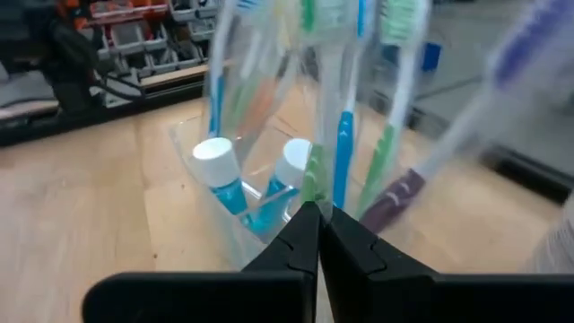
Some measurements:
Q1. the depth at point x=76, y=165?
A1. 34.0 cm.

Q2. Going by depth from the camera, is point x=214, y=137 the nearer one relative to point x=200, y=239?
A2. Yes.

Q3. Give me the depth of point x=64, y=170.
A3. 33.3 cm.

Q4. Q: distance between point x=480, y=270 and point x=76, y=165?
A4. 41.2 cm.

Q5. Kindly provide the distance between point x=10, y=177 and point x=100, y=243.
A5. 19.4 cm.

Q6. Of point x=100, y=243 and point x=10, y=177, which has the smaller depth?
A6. Point x=100, y=243.

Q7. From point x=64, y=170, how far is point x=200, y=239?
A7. 21.9 cm.

